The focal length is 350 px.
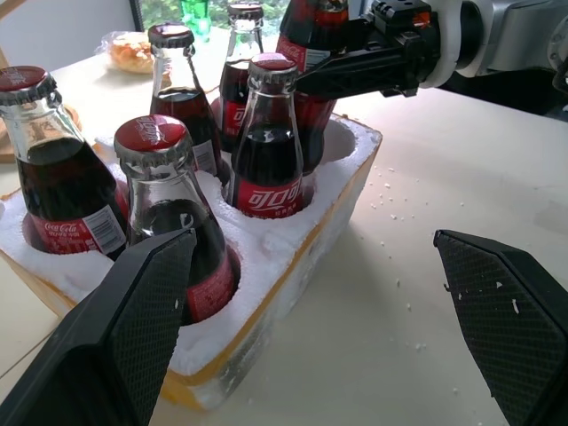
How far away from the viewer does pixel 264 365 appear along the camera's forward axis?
245mm

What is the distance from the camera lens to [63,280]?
6.93 inches

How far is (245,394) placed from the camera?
9.09 inches

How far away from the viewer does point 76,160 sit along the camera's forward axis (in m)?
0.183

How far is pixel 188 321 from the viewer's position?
0.564 ft

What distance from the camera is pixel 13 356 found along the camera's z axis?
23.7 cm

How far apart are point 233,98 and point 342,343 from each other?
0.706 ft

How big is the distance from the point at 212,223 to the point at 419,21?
18.8 cm

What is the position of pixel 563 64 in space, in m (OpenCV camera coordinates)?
(0.183, -0.099, 0.225)

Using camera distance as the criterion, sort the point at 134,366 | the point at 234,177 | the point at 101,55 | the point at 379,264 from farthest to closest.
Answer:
the point at 101,55 → the point at 379,264 → the point at 234,177 → the point at 134,366

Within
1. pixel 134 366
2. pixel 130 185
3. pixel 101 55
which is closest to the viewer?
pixel 134 366

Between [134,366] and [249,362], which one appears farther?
[249,362]

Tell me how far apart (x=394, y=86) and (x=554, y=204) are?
1.040 ft

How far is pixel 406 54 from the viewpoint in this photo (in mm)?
217

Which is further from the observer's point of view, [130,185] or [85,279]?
[85,279]

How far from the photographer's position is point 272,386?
0.236 meters

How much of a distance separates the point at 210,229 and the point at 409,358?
7.31 inches

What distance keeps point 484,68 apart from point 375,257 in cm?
17.5

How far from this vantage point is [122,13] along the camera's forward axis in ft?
2.724

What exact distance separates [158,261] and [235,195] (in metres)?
0.156

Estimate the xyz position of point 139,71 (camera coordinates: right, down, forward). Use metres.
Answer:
(-0.239, -0.241, 0.577)

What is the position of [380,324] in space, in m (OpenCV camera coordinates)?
(0.077, 0.086, 0.275)

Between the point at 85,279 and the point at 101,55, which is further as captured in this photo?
the point at 101,55
